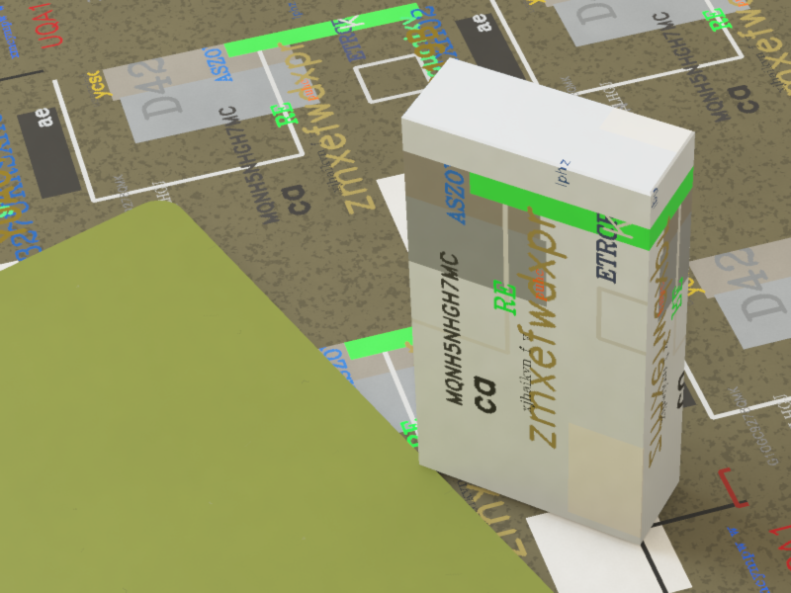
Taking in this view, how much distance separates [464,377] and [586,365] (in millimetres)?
57

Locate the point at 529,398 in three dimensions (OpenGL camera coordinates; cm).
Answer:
(4.9, -3.7, -100.2)

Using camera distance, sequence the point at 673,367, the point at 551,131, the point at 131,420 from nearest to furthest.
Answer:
the point at 551,131
the point at 673,367
the point at 131,420

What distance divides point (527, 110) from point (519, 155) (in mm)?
22

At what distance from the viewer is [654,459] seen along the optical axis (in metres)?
1.006

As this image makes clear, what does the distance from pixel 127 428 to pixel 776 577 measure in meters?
0.260

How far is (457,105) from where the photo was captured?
941 mm

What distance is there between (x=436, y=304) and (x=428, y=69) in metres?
0.265

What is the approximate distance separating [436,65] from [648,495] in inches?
11.62

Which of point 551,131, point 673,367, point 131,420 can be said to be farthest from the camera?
point 131,420

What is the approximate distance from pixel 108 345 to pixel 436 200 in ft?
0.694

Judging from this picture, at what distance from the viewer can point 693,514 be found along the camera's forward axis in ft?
3.409

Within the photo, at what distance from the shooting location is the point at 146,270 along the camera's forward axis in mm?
1146

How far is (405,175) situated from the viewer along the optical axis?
95.7cm

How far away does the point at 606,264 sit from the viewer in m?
0.936

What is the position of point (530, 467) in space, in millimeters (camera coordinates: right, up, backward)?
(50, -64, -1027)

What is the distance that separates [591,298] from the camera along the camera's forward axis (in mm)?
951

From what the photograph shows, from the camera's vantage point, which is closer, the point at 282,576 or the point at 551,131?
the point at 551,131

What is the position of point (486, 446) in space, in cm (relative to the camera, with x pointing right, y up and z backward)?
(3.4, -5.6, -103.2)

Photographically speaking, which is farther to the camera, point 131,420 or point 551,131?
point 131,420

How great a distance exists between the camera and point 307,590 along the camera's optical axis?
1017mm

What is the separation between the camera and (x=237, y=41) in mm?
1257
